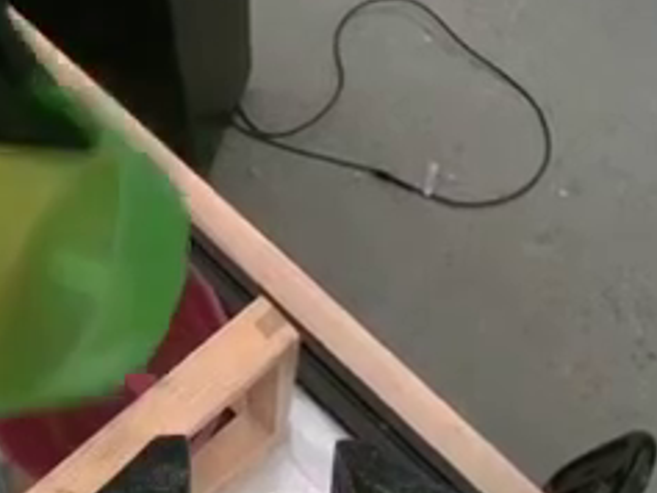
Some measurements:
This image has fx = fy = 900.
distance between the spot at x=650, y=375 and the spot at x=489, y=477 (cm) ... 99.6
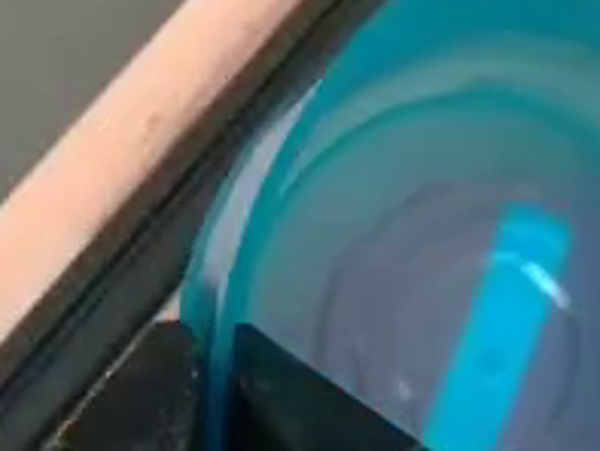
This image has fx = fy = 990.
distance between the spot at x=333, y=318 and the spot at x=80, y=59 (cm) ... 103.2
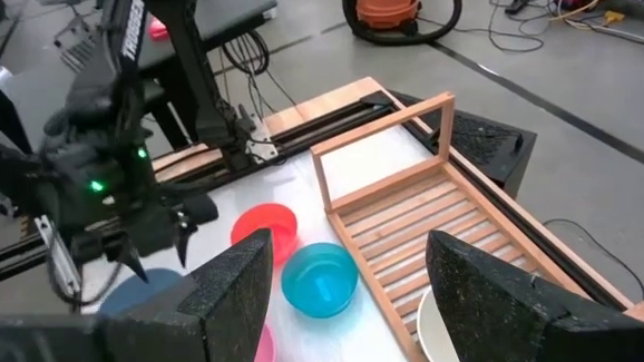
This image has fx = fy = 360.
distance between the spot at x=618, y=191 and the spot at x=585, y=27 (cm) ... 178.0
